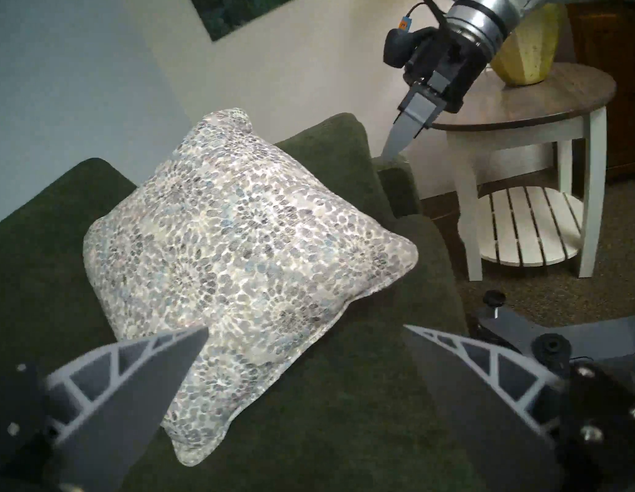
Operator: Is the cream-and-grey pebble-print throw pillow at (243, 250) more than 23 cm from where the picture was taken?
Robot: yes
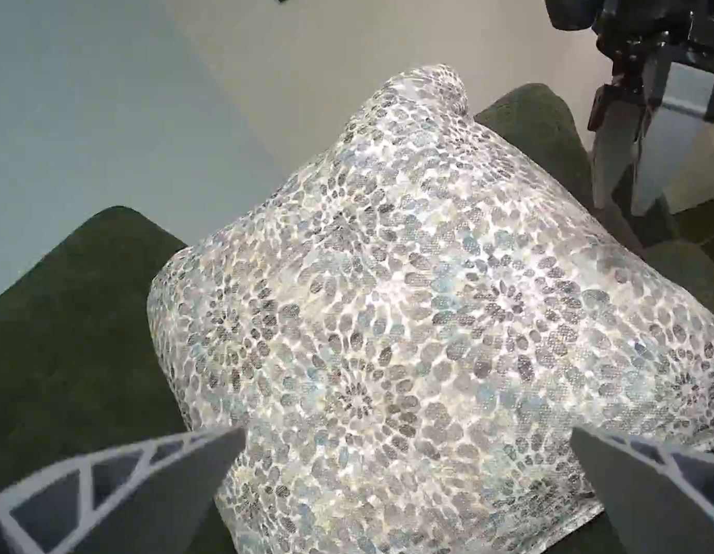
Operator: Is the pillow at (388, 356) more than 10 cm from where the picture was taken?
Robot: yes
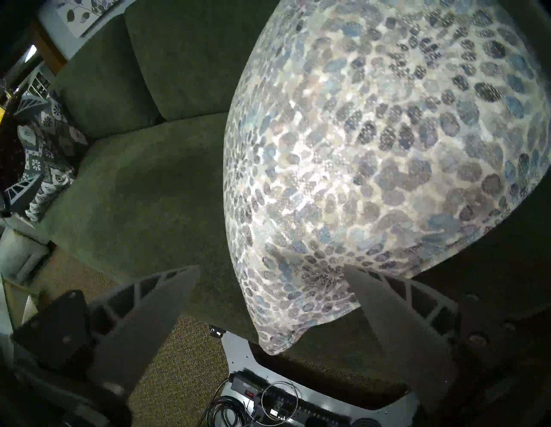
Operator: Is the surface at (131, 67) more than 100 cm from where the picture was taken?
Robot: no
